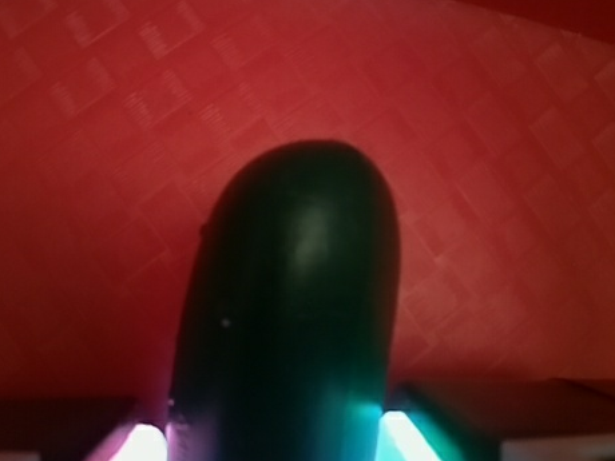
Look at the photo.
How far does pixel x=274, y=19 lie from the point of view of this shot?
9.0 centimetres.
How far does pixel x=30, y=201 lie from the point of view of this shot?
7.8 centimetres.
How far does pixel x=76, y=202 lie from the point of view of this shot?
8.0 centimetres.
